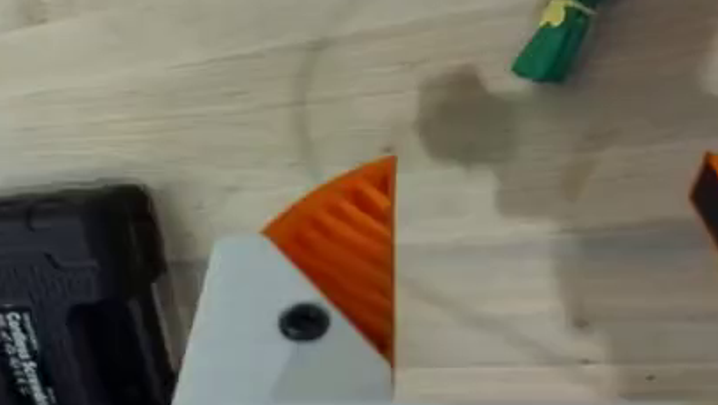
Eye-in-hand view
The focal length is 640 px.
<question>quick q: the spot at pixel 138,363 farther from cam than the spot at pixel 499,160? Format: JSON</question>
<answer>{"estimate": true}</answer>
<question>Give me the depth of the spot at pixel 66,20. Answer in cm. Round it. Format: JSON</question>
<answer>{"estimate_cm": 48}</answer>
<question>What's farther from the viewpoint: the spot at pixel 73,151 or the spot at pixel 637,160? Format: JSON</question>
<answer>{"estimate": "spot at pixel 73,151"}</answer>
<question>Measure the straight-line distance from the spot at pixel 73,151 to the spot at pixel 78,363. Answer in cm. Round it. Format: JSON</question>
<answer>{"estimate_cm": 16}</answer>
<question>At what distance from the camera does the spot at pixel 161,290 appear? Answer in cm. Round it. Format: JSON</question>
<answer>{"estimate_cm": 49}</answer>
